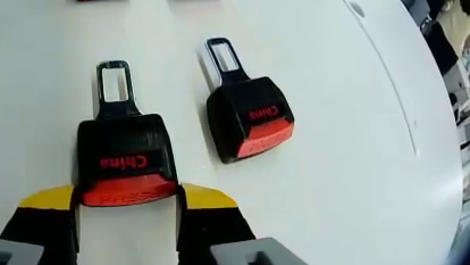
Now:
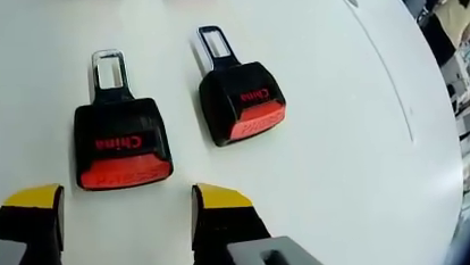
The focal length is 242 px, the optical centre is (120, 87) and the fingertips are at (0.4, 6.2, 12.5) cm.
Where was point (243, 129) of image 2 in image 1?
[251, 147]
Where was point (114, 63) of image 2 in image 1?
[119, 75]
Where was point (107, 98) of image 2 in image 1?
[111, 112]
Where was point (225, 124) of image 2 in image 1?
[233, 142]
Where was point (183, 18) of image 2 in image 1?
[190, 28]
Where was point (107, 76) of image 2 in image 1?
[112, 89]
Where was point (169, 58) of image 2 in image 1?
[176, 68]
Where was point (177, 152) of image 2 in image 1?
[183, 170]
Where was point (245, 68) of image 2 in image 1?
[254, 84]
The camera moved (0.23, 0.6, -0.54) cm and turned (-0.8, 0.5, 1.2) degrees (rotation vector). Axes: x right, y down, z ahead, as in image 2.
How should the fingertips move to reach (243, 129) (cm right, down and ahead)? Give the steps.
Match in image 1: (251, 147)
Lens distortion: too large to triangulate
Estimated depth ≈ 12.8 cm
Right of the camera ≈ 7.3 cm
Down from the camera ≈ 2.5 cm
Offset = (right, down, depth) - fingertips = (7.3, 2.5, 12.8) - (0.4, 6.2, 12.5) = (6.9, -3.7, 0.3) cm
Would closing now pinch that exact spot? no
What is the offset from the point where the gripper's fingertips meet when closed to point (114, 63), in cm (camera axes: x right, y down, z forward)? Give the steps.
Match in image 1: (119, 75)
Lens distortion: small
With the camera's turn undone = (119, 75) rotated by (0.8, -0.5, -1.2) degrees = (117, 72)
Shift in y = 72 - 63 = 9 px, too small to triangulate
Estimated depth ≈ 16.7 cm
Right of the camera = (x - centre x) × depth / focal length = (114 - 120) × 16.7 / 242 = -0.4 cm
Down from the camera = (y - centre y) × depth / focal length = (63 - 87) × 16.7 / 242 = -1.7 cm
Offset = (right, down, depth) - fingertips = (-0.4, -1.7, 16.7) - (0.4, 6.2, 12.5) = (-0.8, -7.9, 4.2) cm
Would closing now pinch that exact spot? no
